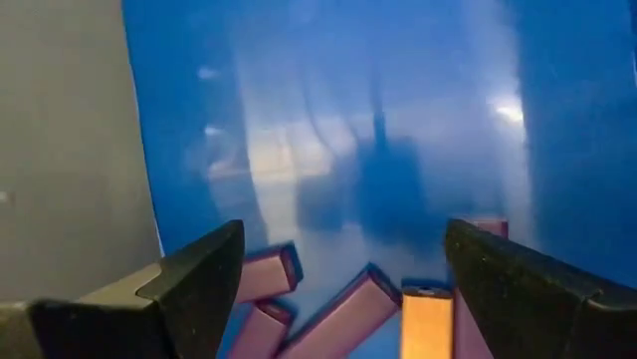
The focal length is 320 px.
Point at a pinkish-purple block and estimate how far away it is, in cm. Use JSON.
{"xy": [271, 272], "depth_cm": 17.8}
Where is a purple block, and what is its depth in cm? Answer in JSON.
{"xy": [365, 304], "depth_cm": 17.1}
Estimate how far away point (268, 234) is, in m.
0.190
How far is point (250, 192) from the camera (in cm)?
19.0
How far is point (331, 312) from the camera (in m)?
0.176
